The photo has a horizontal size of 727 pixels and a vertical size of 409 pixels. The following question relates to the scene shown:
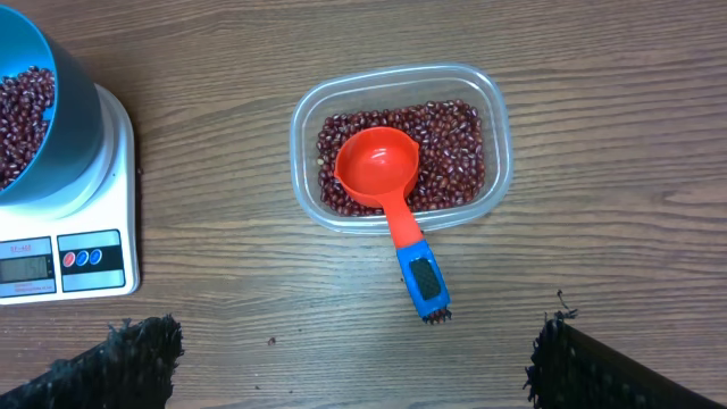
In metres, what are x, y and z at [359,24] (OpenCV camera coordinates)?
(-0.001, -0.175, 0.360)

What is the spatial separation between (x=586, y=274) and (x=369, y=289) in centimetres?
18.3

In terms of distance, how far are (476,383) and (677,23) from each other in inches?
14.01

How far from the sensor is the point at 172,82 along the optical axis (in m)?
0.38

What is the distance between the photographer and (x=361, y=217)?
0.27 metres

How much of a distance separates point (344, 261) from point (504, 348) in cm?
15.4

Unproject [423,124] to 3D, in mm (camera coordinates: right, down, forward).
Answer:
(52, -65, 307)

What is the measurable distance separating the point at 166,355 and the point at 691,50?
0.43 m

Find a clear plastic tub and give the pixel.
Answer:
(493, 125)

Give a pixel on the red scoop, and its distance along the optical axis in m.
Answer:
(381, 170), 0.301 m

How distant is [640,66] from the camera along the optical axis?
0.32 meters

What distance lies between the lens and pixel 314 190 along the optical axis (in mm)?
282

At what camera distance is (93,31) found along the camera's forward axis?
403mm

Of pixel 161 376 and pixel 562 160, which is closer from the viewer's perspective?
pixel 161 376

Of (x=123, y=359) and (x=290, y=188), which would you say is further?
(x=290, y=188)

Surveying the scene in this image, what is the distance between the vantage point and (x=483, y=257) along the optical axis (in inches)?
12.53

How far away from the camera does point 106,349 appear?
70 mm

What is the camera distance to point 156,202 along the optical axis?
1.205 feet

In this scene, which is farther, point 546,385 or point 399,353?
point 399,353
